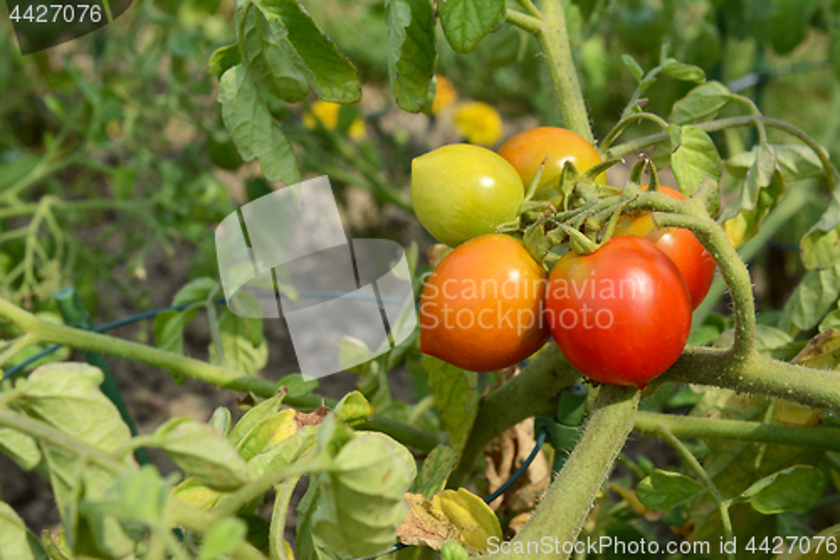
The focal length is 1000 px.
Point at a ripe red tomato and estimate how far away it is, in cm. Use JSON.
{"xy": [619, 311], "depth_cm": 33.2}
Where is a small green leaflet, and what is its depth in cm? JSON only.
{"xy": [256, 126], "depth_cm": 40.1}
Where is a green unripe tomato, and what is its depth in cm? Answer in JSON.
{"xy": [464, 192], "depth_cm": 36.5}
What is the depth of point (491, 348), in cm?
35.4
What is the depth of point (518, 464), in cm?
49.4
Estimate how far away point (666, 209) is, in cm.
32.7
